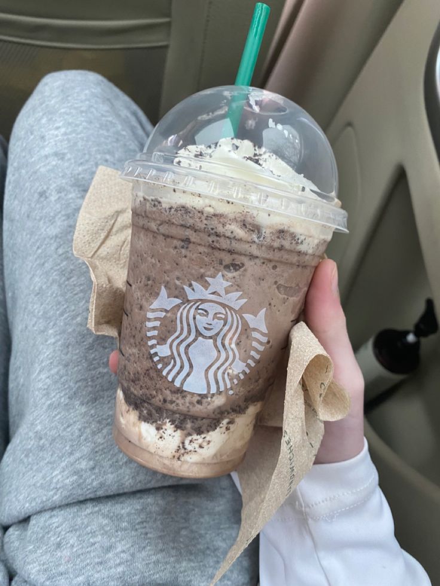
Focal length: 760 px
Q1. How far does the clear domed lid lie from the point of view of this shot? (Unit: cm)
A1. 32.9 centimeters

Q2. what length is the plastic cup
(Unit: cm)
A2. 17.4 centimeters

